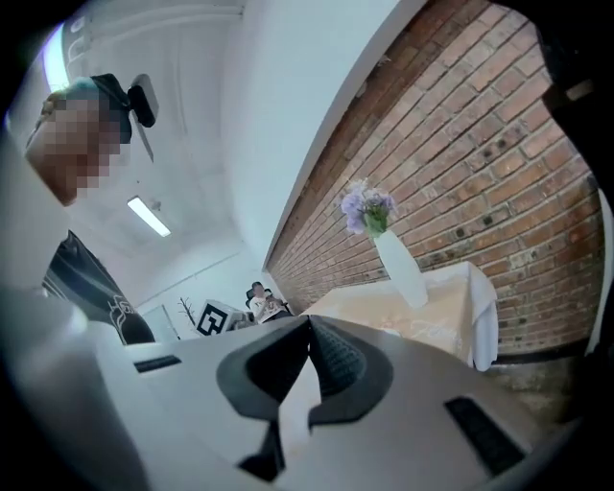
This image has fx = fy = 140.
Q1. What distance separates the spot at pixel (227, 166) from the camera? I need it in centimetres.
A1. 192.1 cm

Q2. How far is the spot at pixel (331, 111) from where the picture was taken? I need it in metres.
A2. 0.447 m

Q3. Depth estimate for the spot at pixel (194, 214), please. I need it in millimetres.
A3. 2790 mm

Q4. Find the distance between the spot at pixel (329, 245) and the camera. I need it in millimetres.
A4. 1057 mm

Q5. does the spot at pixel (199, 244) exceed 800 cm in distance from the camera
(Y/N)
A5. N

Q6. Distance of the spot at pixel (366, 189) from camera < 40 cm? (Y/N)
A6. Y

